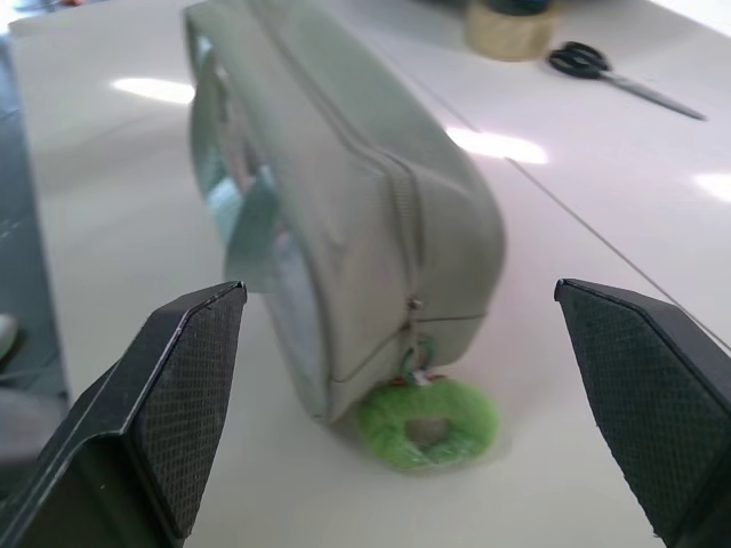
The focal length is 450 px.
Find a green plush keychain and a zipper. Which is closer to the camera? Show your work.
Green plush keychain: pixel (419, 399), depth ≈ 23.5 cm
Zipper: pixel (404, 187), depth ≈ 16.2 cm
Depths: 16.2 < 23.5
Closer to the camera: zipper
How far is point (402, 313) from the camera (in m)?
0.186
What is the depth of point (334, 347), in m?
0.175
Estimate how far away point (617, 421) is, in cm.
7.8
